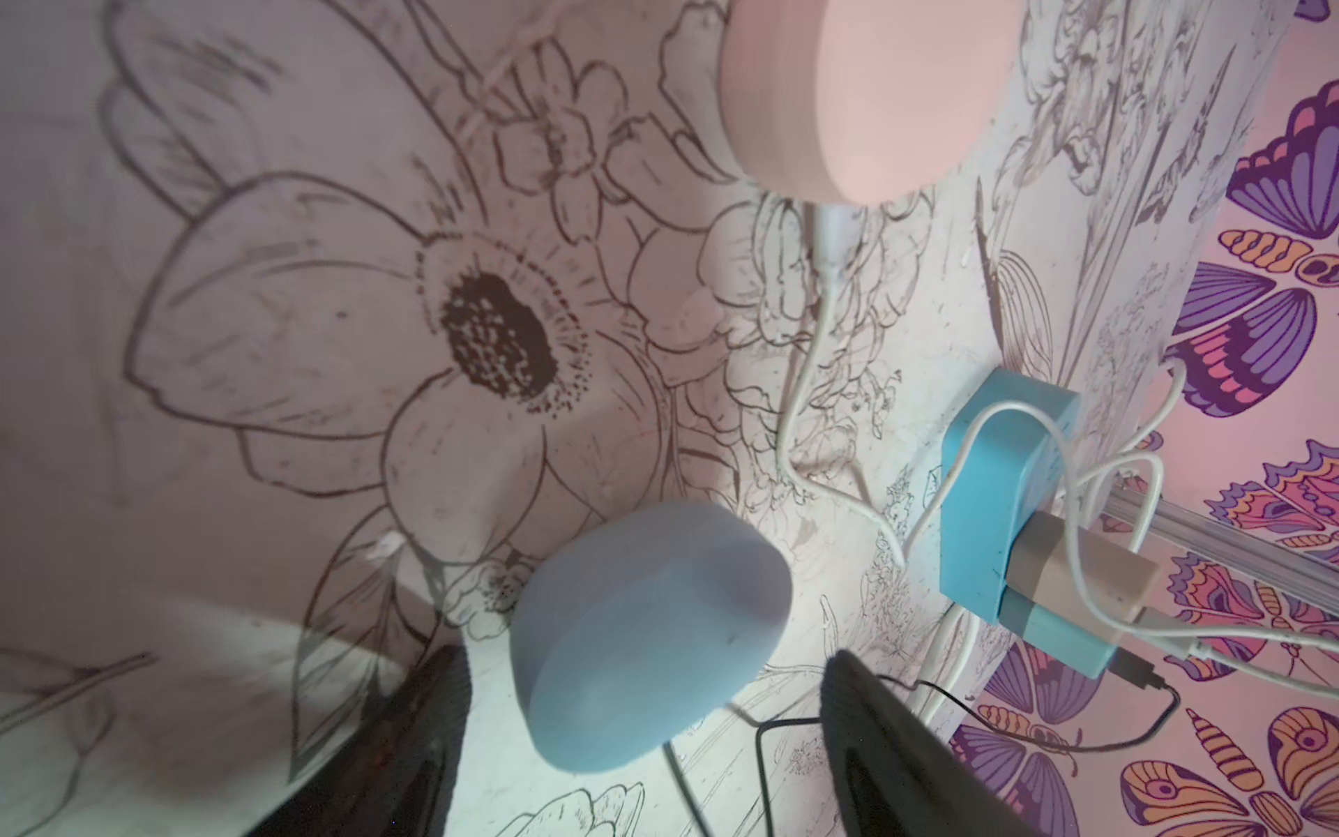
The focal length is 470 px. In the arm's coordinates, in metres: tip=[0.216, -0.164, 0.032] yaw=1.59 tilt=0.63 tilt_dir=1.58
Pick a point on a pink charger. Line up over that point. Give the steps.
Pink charger: at (862, 88)
Spot straight below the gripper: (648, 676)
Gap right in the picture ≈ 0.041 m
Gap up in the picture ≈ 0.096 m
Picture right, in the arm's axes = (cos(yaw), sin(yaw)) = (cos(1.59), sin(1.59)) = (-0.019, 1.000)
Picture up, in the arm's axes = (-sin(yaw), cos(yaw)) = (-1.000, -0.019)
Move = gap right * picture right + gap up * picture up = 0.041 * (-0.019, 1.000) + 0.096 * (-1.000, -0.019) = (-0.097, 0.039) m
New position = tip + move = (0.216, -0.164) + (-0.097, 0.039) = (0.119, -0.125) m
Distance to move = sqrt((-0.097)^2 + 0.039^2) = 0.105 m
Already lined up (within 0.02 m)? 0.105 >= 0.02, so no
